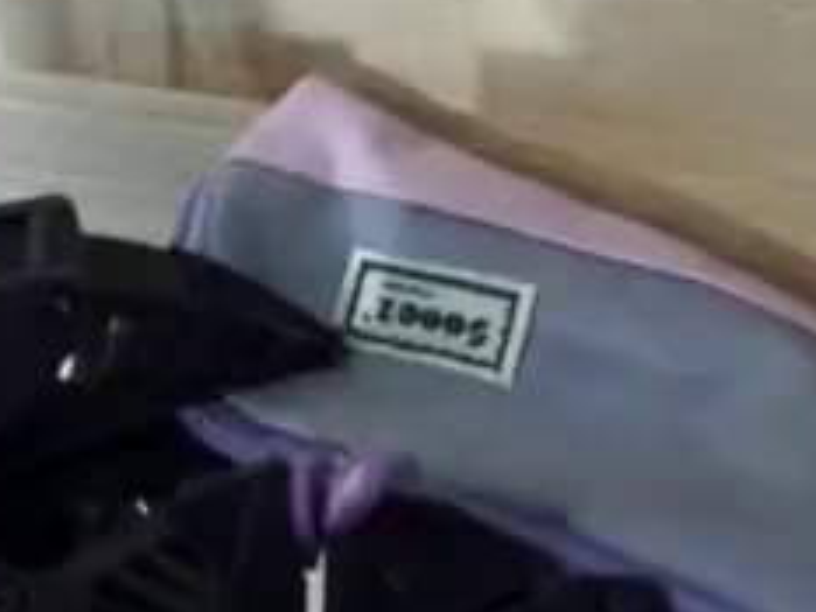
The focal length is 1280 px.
Input: how wide is the stitched fabric label, more than 2 inches?
Output: No
Input: What's the overall length of the stitched fabric label?
Output: 1.5 inches
Input: Can you tell how far the stitched fabric label is from the camera?
Output: 10.0 inches
